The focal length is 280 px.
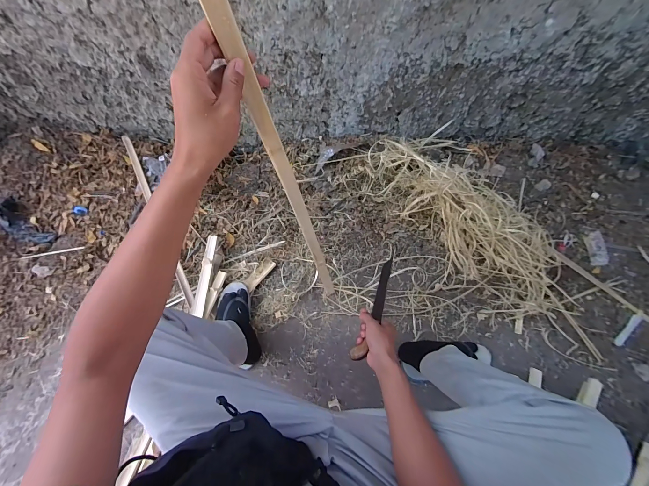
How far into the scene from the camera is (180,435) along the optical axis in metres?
0.431

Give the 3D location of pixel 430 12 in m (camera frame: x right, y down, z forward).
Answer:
(0.251, -0.543, 0.665)

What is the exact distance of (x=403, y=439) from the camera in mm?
440

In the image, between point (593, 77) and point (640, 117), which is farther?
point (640, 117)

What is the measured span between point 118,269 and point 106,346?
0.081 metres

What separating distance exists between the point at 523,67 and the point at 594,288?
2.345ft

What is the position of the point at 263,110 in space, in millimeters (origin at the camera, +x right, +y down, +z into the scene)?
(-77, -168, 356)

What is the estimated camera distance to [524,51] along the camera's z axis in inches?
29.22

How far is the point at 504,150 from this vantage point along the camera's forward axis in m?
0.991

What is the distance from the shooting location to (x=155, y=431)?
16.58 inches

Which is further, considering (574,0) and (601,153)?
(601,153)

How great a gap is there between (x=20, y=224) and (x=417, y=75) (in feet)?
4.387

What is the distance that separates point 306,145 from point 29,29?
778 mm

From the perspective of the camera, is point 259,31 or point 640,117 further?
point 640,117

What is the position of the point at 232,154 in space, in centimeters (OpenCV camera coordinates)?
(-35.3, -34.0, 108.4)

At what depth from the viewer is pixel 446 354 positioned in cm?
68.6

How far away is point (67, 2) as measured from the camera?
0.653 m

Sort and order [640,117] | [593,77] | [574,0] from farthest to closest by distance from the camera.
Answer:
[640,117]
[593,77]
[574,0]

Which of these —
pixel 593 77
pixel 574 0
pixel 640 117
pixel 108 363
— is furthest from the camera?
pixel 640 117

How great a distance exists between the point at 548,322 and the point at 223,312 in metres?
1.001

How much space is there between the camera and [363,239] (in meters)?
0.935

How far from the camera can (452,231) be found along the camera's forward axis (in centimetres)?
84.3

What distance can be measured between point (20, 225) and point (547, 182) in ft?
5.826
